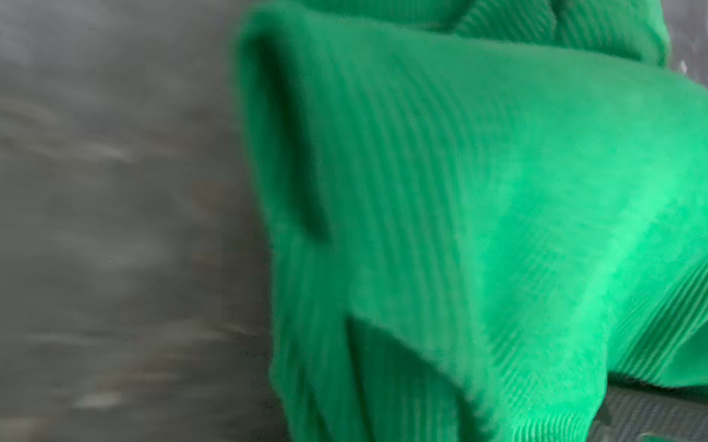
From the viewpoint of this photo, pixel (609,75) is 77 mm away.
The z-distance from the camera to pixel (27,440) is 69 mm.
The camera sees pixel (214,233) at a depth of 80 mm.
